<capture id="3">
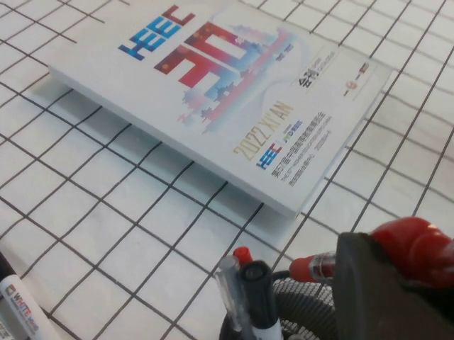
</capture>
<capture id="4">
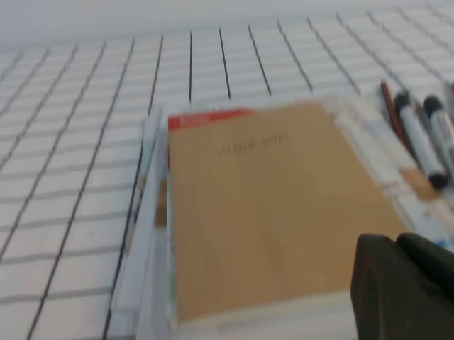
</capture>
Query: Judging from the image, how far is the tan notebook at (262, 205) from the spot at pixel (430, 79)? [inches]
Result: 12.3
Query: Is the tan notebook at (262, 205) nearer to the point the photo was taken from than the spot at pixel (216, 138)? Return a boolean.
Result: True
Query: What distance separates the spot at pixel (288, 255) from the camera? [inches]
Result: 10.0
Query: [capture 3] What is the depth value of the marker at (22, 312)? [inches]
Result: 12.0
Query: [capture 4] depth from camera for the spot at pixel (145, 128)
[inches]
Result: 18.2
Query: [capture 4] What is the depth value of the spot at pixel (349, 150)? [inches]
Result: 12.9
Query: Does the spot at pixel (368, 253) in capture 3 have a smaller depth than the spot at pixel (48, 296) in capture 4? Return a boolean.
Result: True
